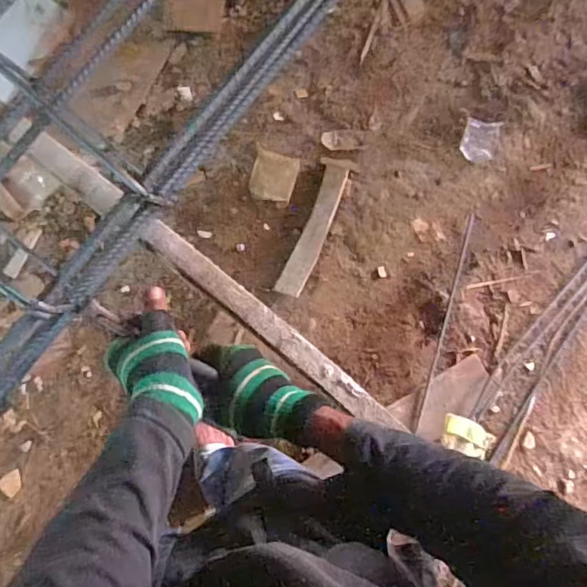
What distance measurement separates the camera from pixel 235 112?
4.633 ft

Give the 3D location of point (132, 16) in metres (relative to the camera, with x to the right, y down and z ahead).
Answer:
(-0.445, -0.762, 1.399)

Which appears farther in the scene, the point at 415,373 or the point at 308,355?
the point at 415,373

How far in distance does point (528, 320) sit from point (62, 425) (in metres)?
1.22

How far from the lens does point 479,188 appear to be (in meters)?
1.45

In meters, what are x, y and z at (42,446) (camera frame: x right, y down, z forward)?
(-0.624, 0.378, 1.279)

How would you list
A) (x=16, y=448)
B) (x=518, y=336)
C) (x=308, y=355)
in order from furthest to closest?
(x=518, y=336) → (x=16, y=448) → (x=308, y=355)

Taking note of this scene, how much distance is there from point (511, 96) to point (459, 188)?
309 millimetres

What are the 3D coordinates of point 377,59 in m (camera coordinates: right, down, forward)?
(0.231, -0.654, 1.464)

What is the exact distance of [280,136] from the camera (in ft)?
4.62

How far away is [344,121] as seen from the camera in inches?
56.67

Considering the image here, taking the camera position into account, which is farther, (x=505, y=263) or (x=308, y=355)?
(x=505, y=263)

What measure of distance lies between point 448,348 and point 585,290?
0.41 m

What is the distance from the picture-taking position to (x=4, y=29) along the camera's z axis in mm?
1322

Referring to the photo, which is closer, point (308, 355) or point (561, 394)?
point (308, 355)

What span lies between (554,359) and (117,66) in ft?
4.54

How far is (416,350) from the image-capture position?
1373 millimetres

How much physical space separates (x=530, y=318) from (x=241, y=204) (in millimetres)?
811

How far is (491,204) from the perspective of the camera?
144.0 centimetres

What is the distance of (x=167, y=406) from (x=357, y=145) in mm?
1140

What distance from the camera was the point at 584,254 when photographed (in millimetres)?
1450

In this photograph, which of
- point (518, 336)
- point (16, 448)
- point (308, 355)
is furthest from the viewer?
point (518, 336)

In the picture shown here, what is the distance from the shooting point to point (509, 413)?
54.21 inches
